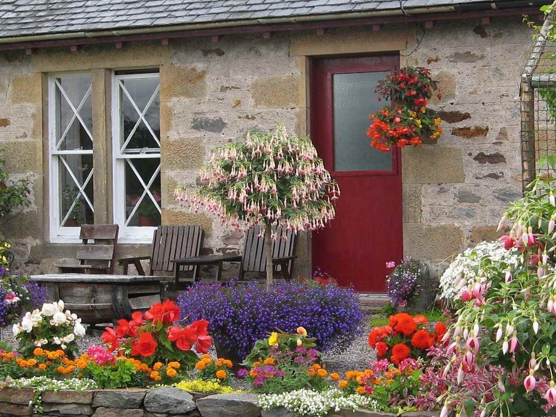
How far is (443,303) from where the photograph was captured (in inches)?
361

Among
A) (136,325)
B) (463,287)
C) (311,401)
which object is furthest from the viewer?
(136,325)

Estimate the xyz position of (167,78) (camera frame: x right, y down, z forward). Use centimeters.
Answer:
(-119, -140, 1111)

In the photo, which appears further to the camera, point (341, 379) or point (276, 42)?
point (276, 42)

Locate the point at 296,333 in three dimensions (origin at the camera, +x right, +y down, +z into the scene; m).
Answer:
(0.13, 0.88, 7.15)

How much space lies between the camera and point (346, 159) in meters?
10.8

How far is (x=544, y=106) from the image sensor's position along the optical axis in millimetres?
8992

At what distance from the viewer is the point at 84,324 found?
947 cm

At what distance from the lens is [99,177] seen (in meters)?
11.5

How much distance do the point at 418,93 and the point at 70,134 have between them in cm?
429

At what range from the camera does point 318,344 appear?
24.3 ft

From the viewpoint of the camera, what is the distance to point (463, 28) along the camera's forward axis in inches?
392

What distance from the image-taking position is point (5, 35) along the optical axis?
11.2 meters

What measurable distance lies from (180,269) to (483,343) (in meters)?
7.08

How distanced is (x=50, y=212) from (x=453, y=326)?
8.50 m

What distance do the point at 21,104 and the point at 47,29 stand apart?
1097mm

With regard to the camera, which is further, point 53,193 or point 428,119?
point 53,193

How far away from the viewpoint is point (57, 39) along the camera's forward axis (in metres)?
11.1

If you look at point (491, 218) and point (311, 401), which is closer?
point (311, 401)

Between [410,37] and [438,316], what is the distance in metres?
2.77

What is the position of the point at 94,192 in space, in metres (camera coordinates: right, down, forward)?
(-2.08, -0.17, 11.58)

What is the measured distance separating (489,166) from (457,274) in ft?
11.3

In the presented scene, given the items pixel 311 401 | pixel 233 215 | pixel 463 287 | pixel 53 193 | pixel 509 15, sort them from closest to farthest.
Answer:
pixel 463 287, pixel 311 401, pixel 233 215, pixel 509 15, pixel 53 193
